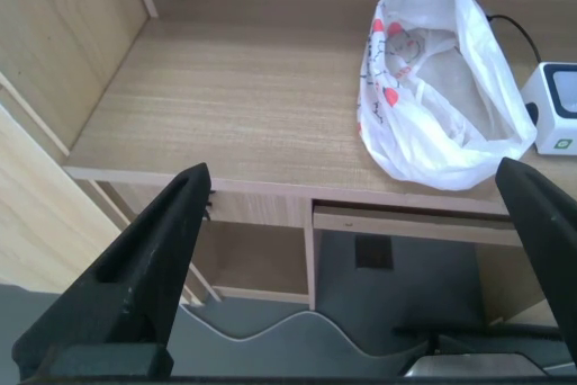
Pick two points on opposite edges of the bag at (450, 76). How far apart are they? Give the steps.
Real span: about 20.4 cm
Opposite edges: (357, 120), (502, 53)
Apparent span = sqrt((502 - 357)^2 + (120 - 53)^2) = 160 px
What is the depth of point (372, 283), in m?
1.11
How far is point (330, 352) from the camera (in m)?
1.00
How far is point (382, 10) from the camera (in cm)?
53.5
